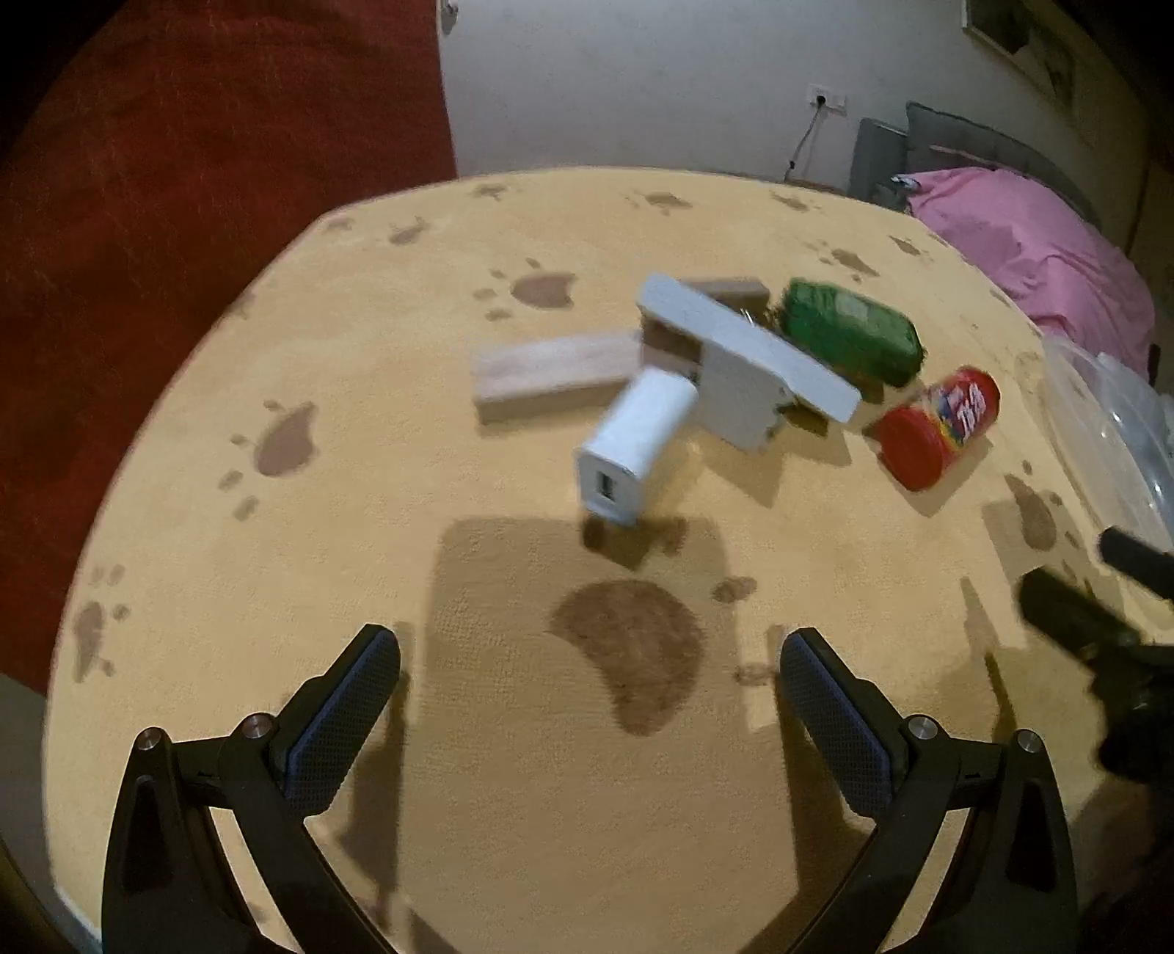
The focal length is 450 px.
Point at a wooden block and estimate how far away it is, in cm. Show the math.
Position in the image: (572, 372)
Edges: (473, 387), (639, 363)
Size in the image = √((639 − 473)² + (387 − 363)²) = 168 px
Actual size ≈ 6.4 cm
Distance from the camera = focal length × actual size ÷ size in the image = 450 × 6.4 ÷ 168 = 17.1 cm
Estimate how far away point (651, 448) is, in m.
0.127
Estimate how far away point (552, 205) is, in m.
0.322
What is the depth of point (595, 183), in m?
0.360
